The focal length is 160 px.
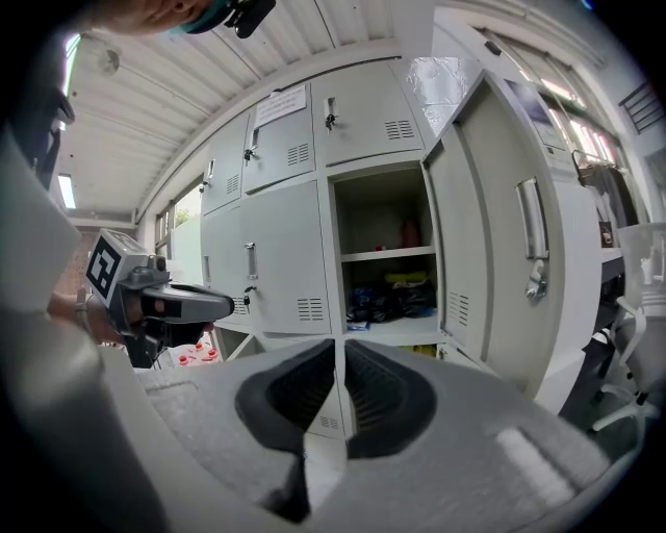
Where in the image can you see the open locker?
(384, 261)

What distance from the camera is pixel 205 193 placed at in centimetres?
54.9

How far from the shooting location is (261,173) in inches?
17.27

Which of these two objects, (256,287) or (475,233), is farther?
(256,287)

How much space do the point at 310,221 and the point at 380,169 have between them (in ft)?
0.736

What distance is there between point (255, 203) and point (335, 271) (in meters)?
0.318

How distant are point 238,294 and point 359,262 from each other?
55.4 centimetres

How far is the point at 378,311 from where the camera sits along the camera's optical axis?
43.8 centimetres

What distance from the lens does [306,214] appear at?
402 millimetres

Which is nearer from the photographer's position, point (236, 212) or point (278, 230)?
point (278, 230)

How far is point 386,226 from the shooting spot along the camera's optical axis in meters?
0.734

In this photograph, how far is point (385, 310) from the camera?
0.437m

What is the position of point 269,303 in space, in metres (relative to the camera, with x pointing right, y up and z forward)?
(-0.193, -0.118, 0.432)

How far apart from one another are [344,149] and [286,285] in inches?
15.73

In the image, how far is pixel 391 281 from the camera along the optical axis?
2.039ft

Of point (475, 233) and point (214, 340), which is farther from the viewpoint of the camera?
point (214, 340)

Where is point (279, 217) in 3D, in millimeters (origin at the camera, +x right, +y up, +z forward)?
(-156, 129, 416)

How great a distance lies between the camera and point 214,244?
519 millimetres
